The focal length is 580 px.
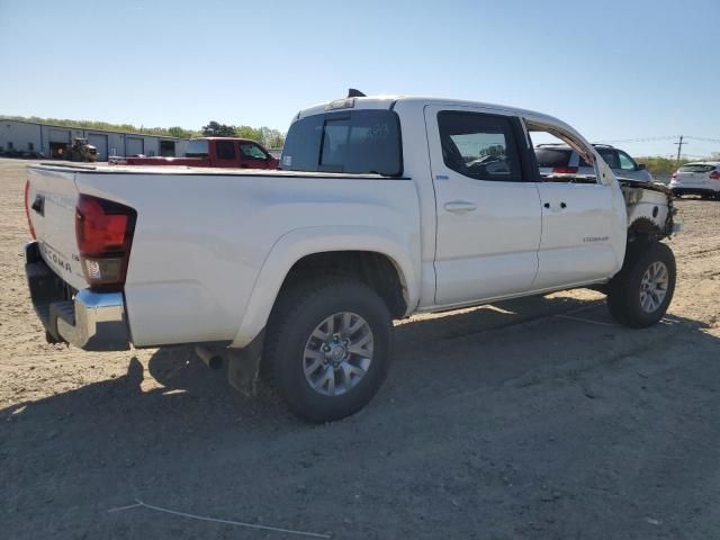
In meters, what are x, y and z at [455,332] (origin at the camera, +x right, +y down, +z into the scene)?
(0.91, 0.60, 5.61)

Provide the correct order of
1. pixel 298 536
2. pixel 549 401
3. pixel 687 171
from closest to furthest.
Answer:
pixel 298 536 < pixel 549 401 < pixel 687 171

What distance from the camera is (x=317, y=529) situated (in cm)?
262

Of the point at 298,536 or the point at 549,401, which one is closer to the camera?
the point at 298,536

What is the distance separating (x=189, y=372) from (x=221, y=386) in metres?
0.36

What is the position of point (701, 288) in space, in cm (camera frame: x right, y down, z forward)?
(446, 24, 762)

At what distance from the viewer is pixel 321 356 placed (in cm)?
359

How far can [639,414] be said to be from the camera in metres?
3.90

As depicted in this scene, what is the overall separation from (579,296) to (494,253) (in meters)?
3.41

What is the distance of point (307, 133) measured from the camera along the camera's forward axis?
5.00 metres

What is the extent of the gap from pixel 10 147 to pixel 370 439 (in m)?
59.2

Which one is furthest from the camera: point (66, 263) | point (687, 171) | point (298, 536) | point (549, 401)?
point (687, 171)

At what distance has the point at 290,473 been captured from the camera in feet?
10.2

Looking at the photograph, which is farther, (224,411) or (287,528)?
(224,411)

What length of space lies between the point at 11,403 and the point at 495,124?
397 cm

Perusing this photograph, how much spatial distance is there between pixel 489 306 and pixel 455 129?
2859 mm

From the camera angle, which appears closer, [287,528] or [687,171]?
[287,528]

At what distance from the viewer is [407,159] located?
13.0 feet

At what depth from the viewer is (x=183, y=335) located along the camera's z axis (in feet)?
10.1

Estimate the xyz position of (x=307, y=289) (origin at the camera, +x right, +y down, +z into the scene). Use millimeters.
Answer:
(-314, 118, 3500)

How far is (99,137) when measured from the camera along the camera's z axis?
181ft

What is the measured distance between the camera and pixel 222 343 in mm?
3225

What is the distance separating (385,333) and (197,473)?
140 centimetres
